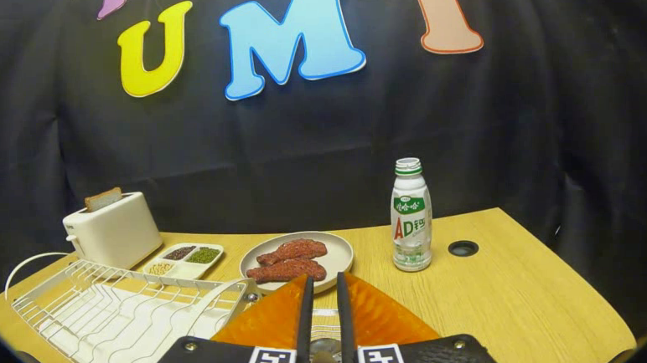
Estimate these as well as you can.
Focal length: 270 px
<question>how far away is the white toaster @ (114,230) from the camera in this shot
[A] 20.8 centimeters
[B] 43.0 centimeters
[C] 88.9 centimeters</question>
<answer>B</answer>
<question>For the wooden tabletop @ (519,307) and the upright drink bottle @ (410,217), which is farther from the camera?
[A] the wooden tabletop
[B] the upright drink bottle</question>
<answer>B</answer>
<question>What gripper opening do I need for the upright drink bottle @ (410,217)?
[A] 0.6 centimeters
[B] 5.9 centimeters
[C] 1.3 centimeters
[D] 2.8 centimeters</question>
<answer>B</answer>
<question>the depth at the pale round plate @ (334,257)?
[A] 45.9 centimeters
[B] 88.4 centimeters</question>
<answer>A</answer>
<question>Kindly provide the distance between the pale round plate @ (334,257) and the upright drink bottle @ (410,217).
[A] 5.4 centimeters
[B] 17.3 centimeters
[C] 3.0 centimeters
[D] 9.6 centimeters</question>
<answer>B</answer>
